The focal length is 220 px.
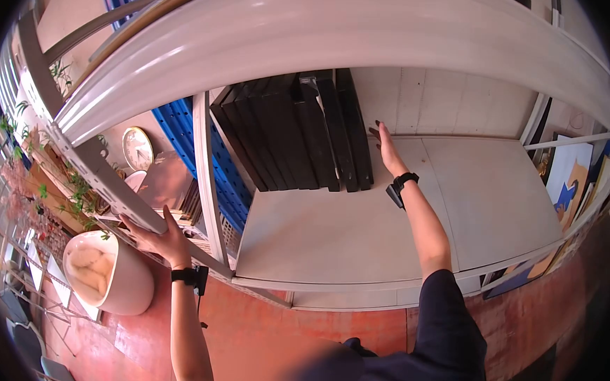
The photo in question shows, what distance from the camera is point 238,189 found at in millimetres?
810

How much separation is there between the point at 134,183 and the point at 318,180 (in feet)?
3.131

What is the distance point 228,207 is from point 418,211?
29.75 inches

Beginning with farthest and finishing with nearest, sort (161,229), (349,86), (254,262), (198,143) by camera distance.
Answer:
(254,262), (198,143), (349,86), (161,229)

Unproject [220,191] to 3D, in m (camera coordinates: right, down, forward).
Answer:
(-0.329, 0.006, 0.802)

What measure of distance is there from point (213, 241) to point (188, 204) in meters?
0.205

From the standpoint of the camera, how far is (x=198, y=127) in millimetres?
511

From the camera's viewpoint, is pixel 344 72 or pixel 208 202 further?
pixel 208 202

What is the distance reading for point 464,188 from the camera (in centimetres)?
63.4

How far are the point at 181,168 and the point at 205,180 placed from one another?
355mm

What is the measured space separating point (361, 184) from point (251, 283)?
45.1 centimetres

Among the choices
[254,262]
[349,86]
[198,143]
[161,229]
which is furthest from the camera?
[254,262]

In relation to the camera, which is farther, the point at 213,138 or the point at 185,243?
the point at 213,138

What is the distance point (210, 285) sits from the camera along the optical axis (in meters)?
1.537

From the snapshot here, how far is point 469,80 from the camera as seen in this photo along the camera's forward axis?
0.572m

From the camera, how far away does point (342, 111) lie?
477 mm

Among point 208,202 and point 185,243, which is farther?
point 208,202

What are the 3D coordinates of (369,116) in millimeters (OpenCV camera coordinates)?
(254, -288, 794)

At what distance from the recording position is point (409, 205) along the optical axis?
450mm

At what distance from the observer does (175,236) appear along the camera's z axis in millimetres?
355

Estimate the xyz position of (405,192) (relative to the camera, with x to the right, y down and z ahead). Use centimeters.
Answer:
(23.7, 0.7, 47.0)

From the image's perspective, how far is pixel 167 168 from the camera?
80.8 cm

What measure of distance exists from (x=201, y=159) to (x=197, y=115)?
119mm
